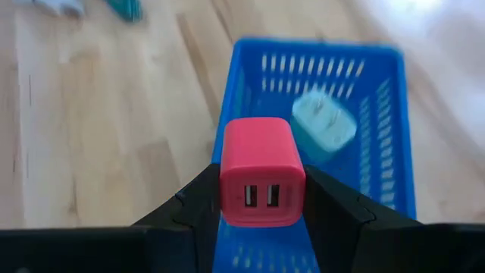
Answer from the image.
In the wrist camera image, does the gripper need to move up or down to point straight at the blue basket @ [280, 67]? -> up
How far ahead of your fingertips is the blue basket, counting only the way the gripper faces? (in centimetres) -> 10.3
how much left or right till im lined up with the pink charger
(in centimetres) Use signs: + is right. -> -0.3
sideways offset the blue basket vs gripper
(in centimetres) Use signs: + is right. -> 2.0
